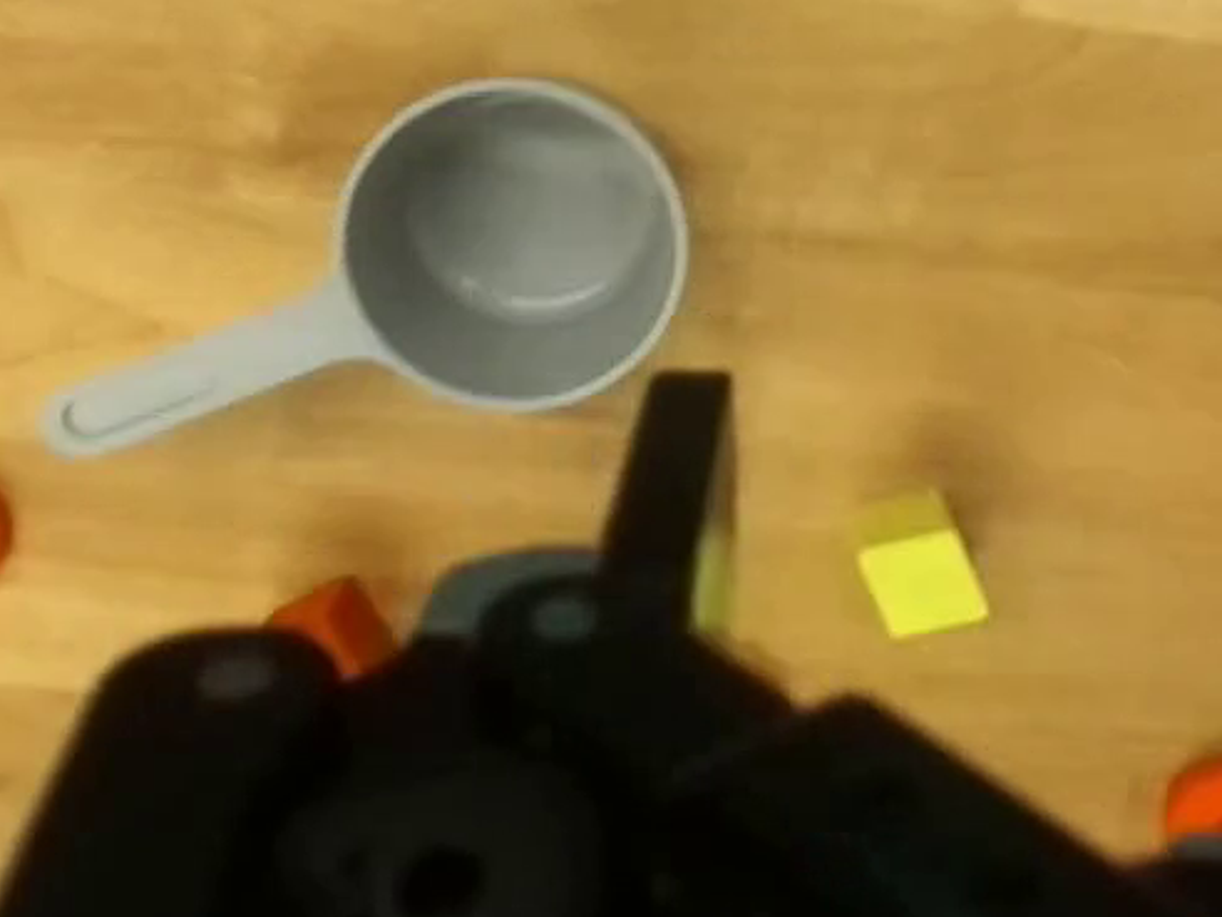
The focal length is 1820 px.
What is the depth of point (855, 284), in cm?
52.2
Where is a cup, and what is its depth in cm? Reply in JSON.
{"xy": [515, 219], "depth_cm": 50.8}
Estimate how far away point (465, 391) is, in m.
0.46
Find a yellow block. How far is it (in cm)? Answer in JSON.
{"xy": [920, 565], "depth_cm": 50.6}
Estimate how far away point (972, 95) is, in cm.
51.3
